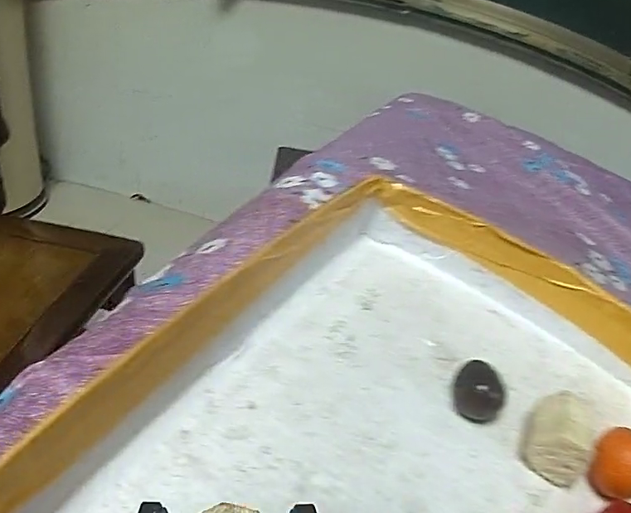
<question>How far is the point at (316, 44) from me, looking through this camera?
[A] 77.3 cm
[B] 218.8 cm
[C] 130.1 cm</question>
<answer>[C] 130.1 cm</answer>
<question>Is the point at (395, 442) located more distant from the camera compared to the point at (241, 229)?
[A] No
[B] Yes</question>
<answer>[A] No</answer>
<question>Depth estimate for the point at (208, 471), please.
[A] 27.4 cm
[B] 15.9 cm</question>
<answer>[B] 15.9 cm</answer>
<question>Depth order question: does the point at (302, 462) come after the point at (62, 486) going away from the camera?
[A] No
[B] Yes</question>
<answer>[B] Yes</answer>
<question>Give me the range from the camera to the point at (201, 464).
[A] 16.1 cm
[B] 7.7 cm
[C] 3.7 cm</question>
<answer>[A] 16.1 cm</answer>
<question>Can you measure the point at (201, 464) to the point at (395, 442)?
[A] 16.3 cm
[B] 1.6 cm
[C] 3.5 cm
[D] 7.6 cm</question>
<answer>[D] 7.6 cm</answer>
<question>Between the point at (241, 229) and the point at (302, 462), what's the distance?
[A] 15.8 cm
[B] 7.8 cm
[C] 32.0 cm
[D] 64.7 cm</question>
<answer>[A] 15.8 cm</answer>
